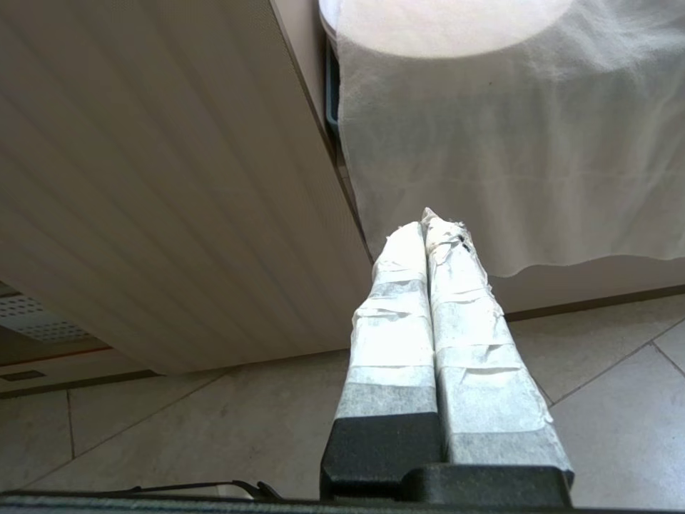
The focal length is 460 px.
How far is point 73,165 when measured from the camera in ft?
1.324

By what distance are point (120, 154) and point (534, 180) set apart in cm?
36.8

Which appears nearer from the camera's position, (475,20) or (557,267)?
(475,20)

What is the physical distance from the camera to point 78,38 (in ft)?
1.017

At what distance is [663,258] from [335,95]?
433 mm

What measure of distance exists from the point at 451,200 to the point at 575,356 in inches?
14.86

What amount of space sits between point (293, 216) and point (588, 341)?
499mm

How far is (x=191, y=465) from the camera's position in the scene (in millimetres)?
731

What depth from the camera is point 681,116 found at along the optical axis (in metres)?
0.371

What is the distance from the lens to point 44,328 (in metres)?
0.794

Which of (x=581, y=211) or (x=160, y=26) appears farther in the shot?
(x=581, y=211)

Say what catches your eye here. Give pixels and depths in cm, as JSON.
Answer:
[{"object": "ribbed door", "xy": [114, 178], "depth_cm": 41.6}]

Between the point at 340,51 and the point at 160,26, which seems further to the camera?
the point at 340,51

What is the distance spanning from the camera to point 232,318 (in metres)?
0.633

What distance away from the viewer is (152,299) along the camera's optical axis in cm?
58.5

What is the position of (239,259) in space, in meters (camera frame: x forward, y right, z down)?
(0.521, -0.114, 0.003)

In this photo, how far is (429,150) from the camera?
408 mm

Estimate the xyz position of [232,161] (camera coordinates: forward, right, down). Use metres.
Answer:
(0.401, -0.094, -0.081)
